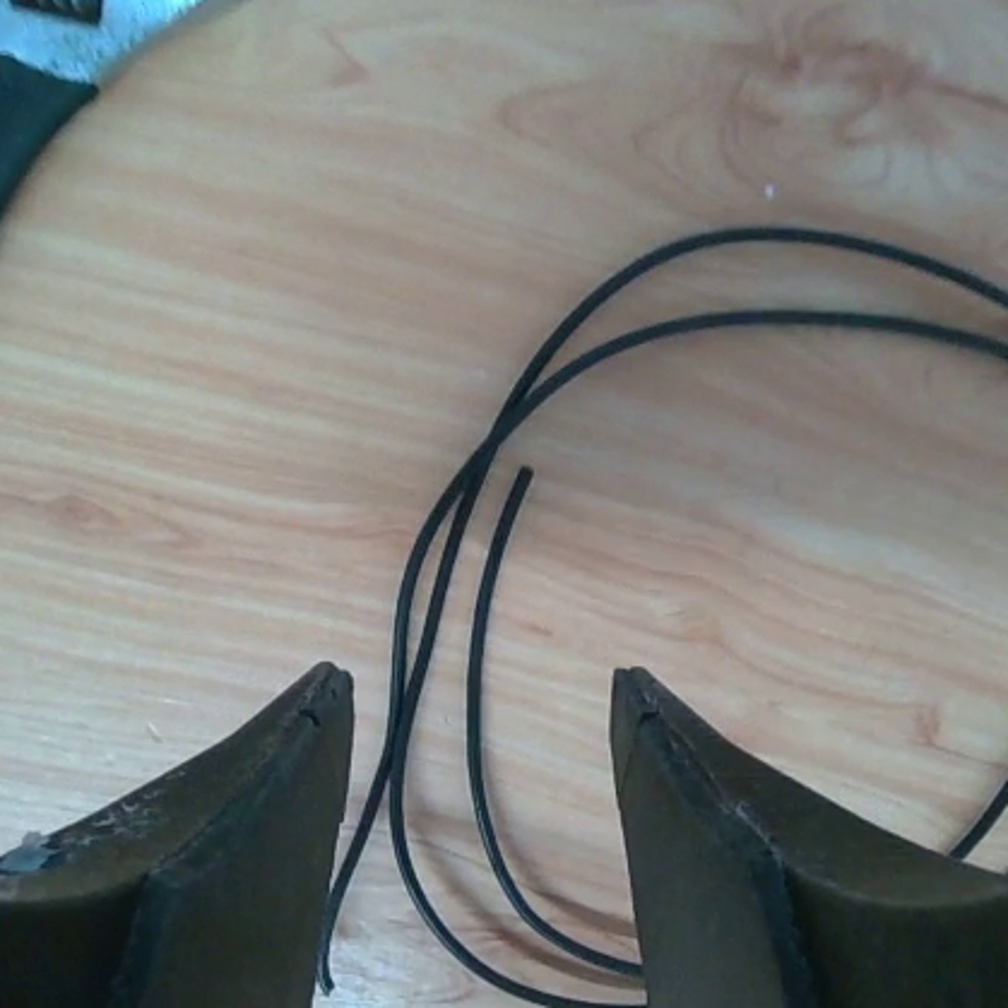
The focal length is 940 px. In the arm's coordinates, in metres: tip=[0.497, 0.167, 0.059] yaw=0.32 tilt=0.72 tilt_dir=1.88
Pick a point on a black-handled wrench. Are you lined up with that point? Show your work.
Black-handled wrench: pixel (37, 54)
Going straight down, the gripper lands at: (451, 634)
Error right in the image: about -0.069 m
Error up in the image: about 0.103 m
Image right, in the arm's axes = (cos(yaw), sin(yaw)) = (cos(0.32), sin(0.32)) = (0.949, 0.315)
Image up, in the arm's axes = (-sin(yaw), cos(yaw)) = (-0.315, 0.949)
Move = error right * image right + error up * image up = -0.069 * (0.949, 0.315) + 0.103 * (-0.315, 0.949) = (-0.098, 0.076) m
Goal = tip + move = (0.497, 0.167) + (-0.098, 0.076) = (0.399, 0.243) m
Length of the move = sqrt((-0.098)^2 + 0.076^2) = 0.124 m
Lined up (within 0.02 m)? 0.124 >= 0.02, so no
